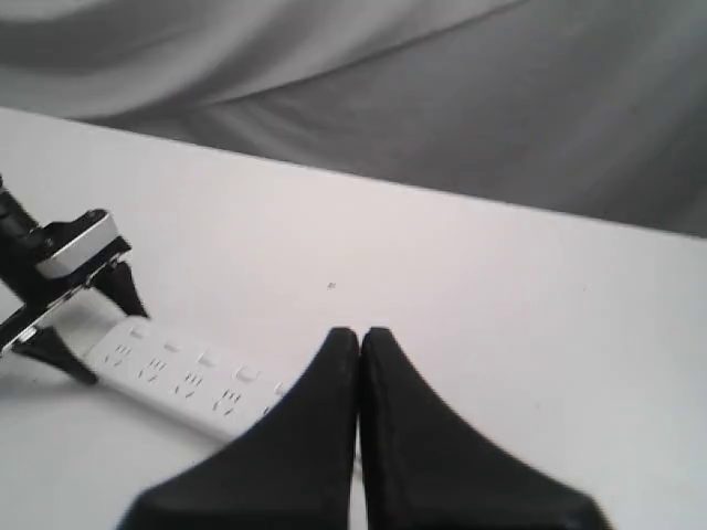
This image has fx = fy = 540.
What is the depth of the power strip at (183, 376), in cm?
49.8
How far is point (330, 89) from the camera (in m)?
1.313
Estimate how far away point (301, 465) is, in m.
0.065
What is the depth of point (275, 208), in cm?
74.1
